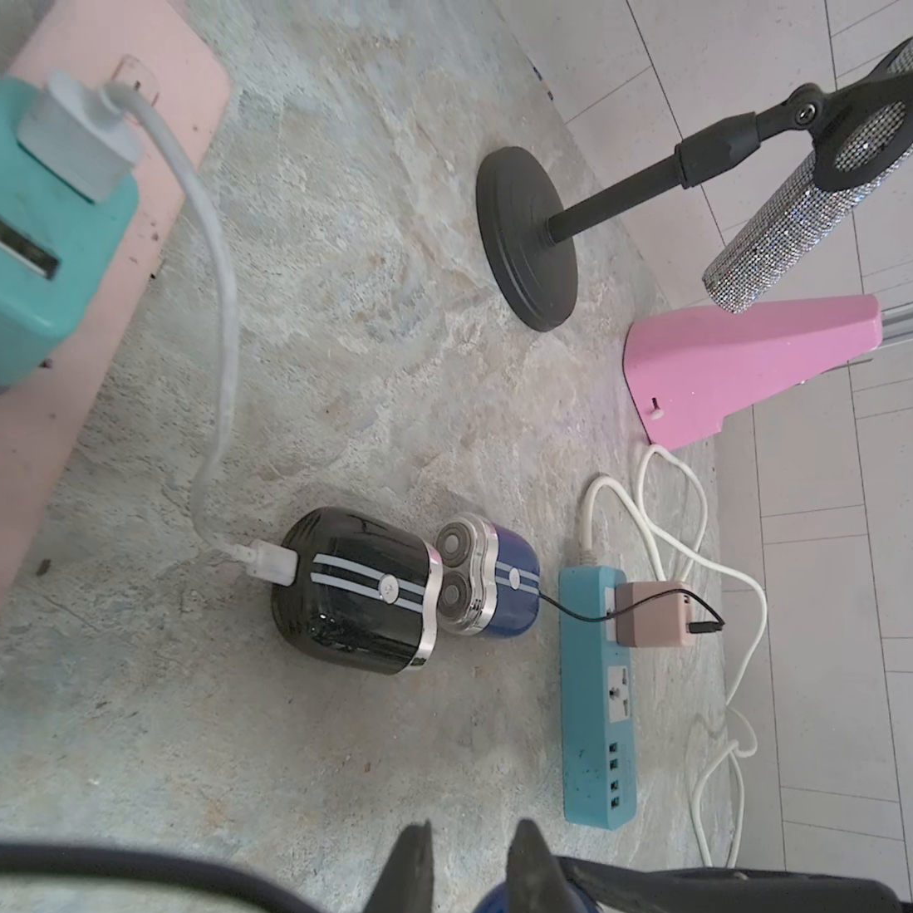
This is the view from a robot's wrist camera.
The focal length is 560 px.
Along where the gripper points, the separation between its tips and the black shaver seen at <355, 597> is 10.8 cm.
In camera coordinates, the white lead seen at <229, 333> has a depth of 18.9 cm.
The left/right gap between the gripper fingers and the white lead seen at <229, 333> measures 8.2 cm left.
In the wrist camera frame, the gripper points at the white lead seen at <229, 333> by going up.
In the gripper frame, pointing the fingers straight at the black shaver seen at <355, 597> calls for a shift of 4.3 cm left and 2.6 cm down.
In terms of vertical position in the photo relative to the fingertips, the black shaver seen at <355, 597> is further up.
